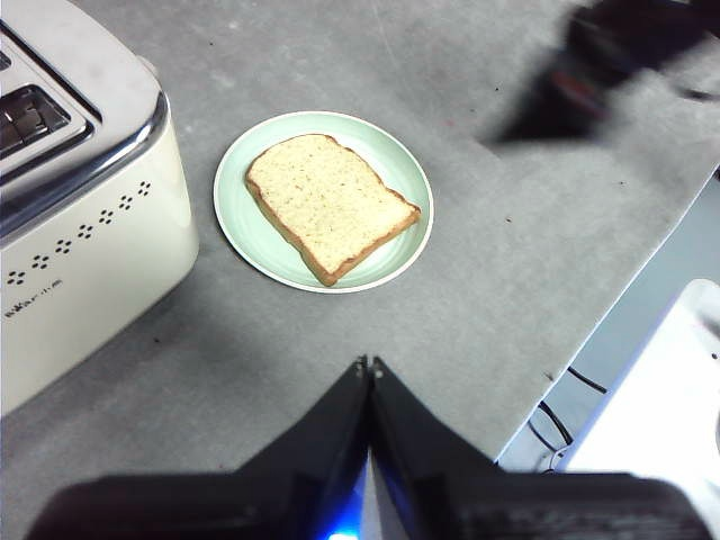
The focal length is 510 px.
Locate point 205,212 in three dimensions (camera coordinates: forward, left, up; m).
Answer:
(0.467, 0.148, 0.054)

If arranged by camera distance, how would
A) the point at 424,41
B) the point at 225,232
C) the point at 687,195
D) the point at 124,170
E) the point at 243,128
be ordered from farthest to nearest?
the point at 424,41, the point at 687,195, the point at 243,128, the point at 225,232, the point at 124,170

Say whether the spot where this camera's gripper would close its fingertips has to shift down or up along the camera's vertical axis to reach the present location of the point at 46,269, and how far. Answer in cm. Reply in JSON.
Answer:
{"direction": "up", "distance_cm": 2.8}

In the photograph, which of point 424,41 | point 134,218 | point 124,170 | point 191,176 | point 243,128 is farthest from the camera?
point 424,41

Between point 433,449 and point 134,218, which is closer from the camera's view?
point 433,449

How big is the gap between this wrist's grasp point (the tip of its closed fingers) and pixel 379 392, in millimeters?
25

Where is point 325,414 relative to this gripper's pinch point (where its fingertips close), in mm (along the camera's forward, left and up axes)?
(-35, 8, -1)

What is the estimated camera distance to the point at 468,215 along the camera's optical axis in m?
0.512

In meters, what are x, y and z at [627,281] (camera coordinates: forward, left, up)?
(0.503, -0.254, -0.011)

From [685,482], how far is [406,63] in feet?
1.643

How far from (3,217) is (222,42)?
0.400 meters

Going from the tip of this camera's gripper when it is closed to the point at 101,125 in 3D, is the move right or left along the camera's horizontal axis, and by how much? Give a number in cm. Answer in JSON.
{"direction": "left", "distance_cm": 13.9}

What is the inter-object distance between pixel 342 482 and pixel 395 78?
0.563 m

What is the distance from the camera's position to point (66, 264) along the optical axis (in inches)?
11.23

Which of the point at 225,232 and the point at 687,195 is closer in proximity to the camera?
the point at 225,232

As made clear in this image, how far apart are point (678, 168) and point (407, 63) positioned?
1.098ft

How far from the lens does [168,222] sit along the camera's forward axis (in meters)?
0.338

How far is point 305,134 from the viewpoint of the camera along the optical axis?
1.693 feet

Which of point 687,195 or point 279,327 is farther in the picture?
point 687,195

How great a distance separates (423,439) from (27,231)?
0.786 feet

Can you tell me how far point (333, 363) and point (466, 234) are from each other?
18.7 centimetres

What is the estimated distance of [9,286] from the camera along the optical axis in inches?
10.33

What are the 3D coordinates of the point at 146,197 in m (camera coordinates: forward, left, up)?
(0.301, 0.130, 0.043)

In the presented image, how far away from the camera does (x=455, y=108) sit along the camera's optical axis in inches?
22.79

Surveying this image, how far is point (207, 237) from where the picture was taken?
0.454 metres

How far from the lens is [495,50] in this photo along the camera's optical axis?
63.6 centimetres

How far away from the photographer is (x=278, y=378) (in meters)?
0.405
